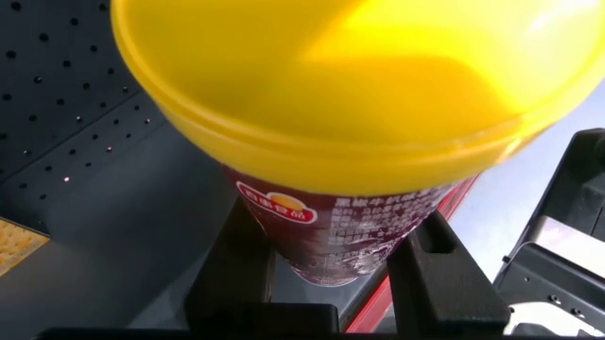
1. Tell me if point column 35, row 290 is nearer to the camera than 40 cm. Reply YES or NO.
YES.
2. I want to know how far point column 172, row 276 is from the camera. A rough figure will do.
28 cm.
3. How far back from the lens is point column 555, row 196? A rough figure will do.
45 cm.
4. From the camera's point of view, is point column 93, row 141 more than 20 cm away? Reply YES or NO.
YES.
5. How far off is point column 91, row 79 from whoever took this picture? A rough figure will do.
28 cm.
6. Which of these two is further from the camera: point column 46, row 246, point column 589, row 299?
Point column 589, row 299.
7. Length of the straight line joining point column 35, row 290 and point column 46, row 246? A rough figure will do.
4 cm.
